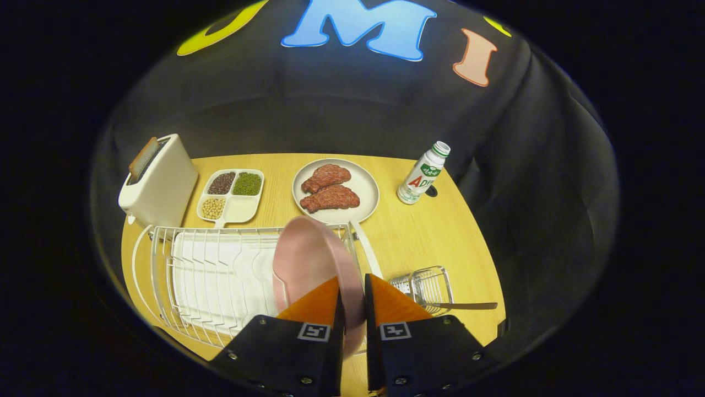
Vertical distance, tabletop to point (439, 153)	180 mm
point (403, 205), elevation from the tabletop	0 mm
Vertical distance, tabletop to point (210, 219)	17 mm
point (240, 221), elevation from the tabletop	18 mm
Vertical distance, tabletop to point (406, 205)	0 mm
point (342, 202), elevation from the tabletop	18 mm
